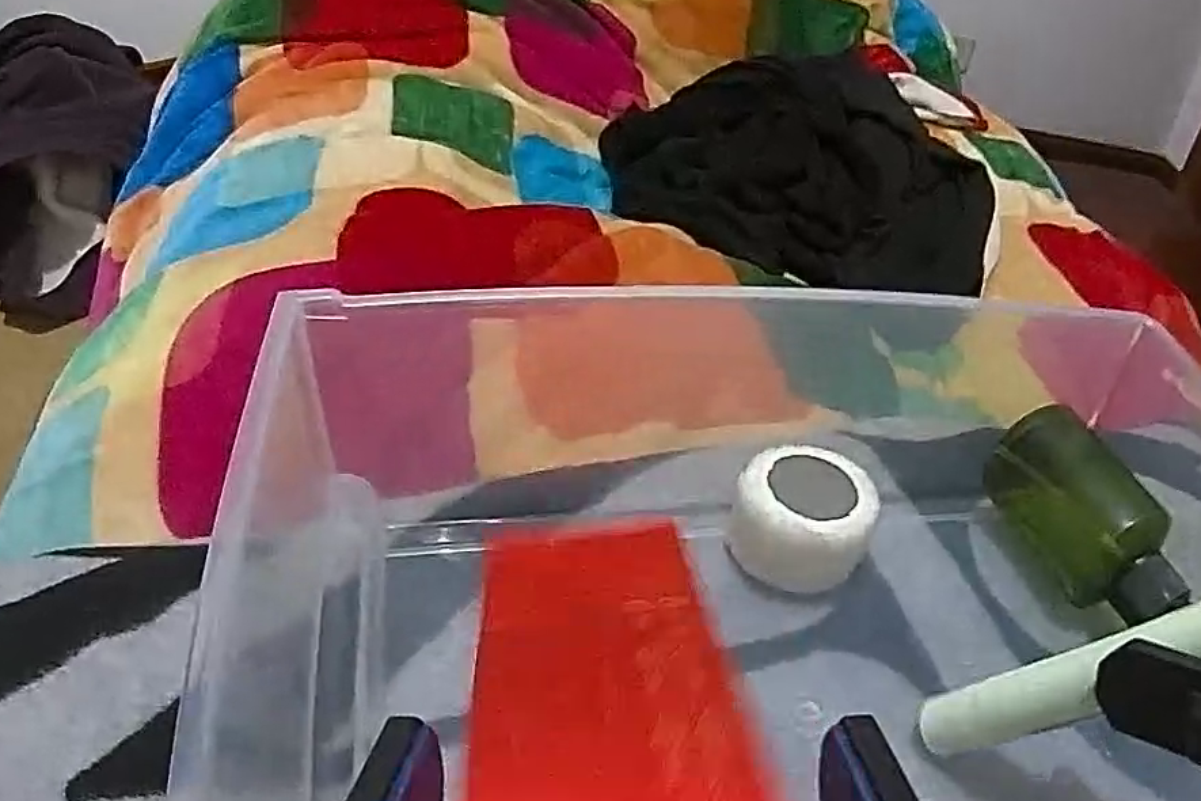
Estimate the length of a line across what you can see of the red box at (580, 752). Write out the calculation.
Actual span ~ 6.1 cm
Opposite edges: (463, 760), (763, 741)
Span in the image = sqrt((763 - 463)**2 + (760 - 741)**2) = 301 px
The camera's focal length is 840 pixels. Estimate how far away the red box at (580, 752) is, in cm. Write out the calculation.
Distance = focal length * actual span / span in the image = 840 * 6.1 / 301 = 17.0 cm
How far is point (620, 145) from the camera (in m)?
0.62
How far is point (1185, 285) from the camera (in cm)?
158.4
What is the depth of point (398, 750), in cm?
10.4
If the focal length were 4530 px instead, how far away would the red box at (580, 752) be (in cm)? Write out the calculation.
Distance = focal length * actual span / span in the image = 4530 * 6.1 / 301 = 91.8 cm
